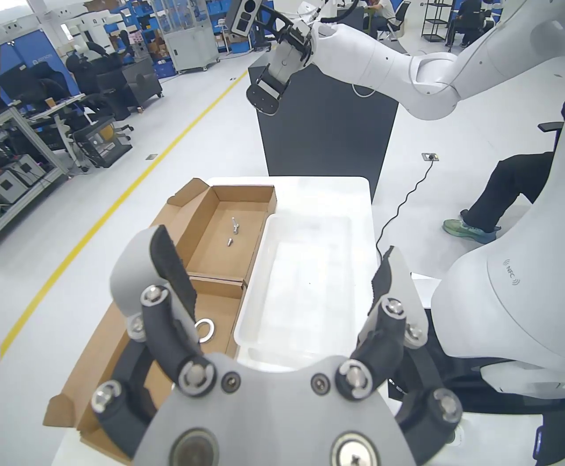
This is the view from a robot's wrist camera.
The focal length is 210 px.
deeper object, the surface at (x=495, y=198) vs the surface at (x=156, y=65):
The surface at (x=156, y=65).
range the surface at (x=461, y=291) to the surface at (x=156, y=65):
755.0 cm.
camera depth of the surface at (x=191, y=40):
467.9 cm.
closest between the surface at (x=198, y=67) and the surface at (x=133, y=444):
The surface at (x=133, y=444).
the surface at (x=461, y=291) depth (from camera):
34.7 cm.
